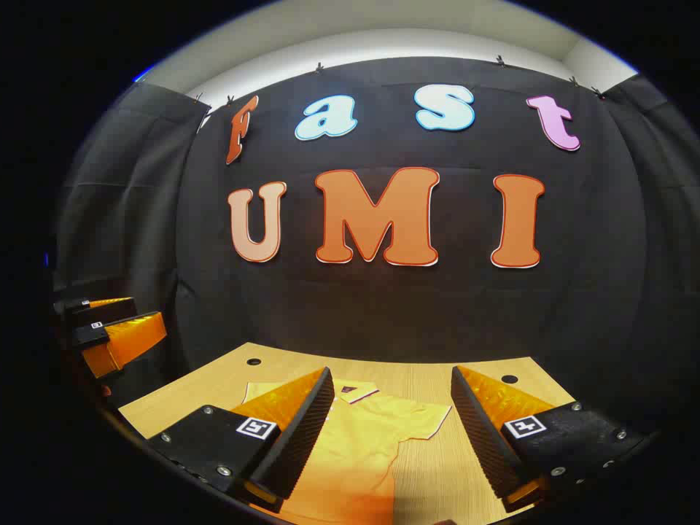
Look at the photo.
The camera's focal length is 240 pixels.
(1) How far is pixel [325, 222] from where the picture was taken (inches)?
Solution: In this image, the depth of pixel [325, 222] is roughly 26.8 inches.
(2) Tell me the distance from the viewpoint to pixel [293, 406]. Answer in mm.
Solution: Pixel [293, 406] appears at a camera distance of 100 millimeters.
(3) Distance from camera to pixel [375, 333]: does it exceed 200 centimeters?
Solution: no
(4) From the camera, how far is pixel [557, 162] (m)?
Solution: Along the camera's viewing axis, pixel [557, 162] is 0.425 meters out.
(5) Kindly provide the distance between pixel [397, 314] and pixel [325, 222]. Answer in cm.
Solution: The straight-line distance between pixel [397, 314] and pixel [325, 222] is 37.9 centimeters.
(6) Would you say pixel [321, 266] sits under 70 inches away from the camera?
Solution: yes
